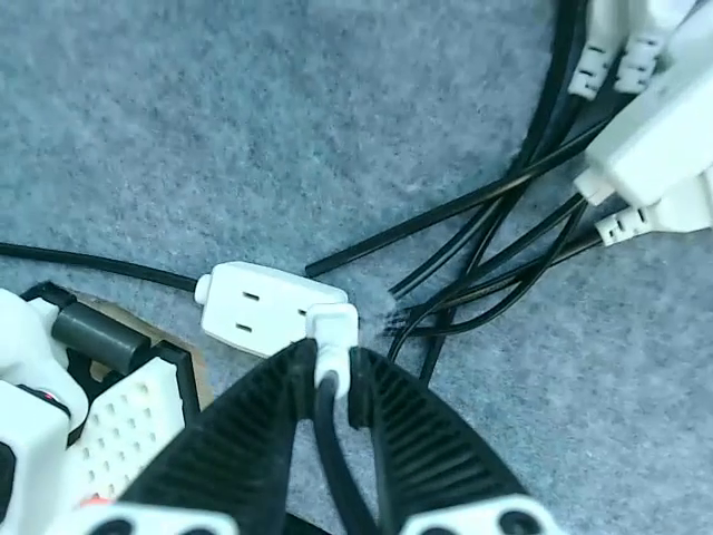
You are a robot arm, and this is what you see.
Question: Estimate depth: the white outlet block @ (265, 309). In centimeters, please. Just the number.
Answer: 17.9

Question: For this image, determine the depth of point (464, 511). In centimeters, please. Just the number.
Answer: 7.8

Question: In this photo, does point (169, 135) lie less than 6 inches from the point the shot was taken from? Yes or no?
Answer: no

